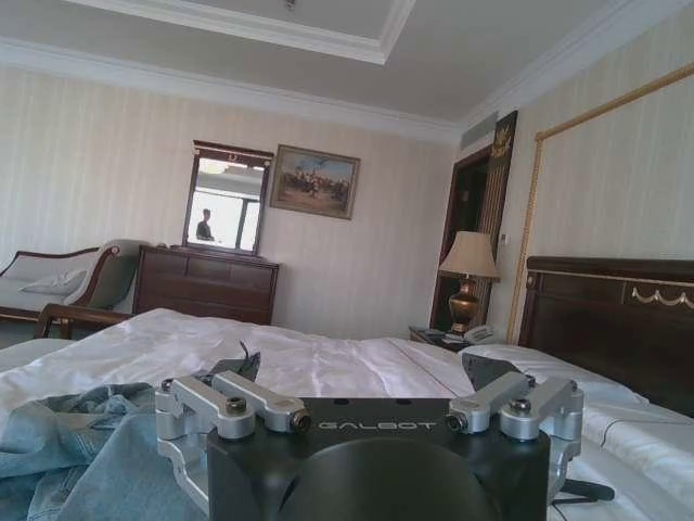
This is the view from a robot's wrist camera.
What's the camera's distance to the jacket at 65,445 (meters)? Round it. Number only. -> 0.63
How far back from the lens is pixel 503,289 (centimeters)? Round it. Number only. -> 295
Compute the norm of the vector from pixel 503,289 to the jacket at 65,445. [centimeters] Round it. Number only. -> 279
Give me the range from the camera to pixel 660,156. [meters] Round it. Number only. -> 1.79
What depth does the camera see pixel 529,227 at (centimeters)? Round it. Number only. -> 275
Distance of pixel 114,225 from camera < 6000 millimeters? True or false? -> True
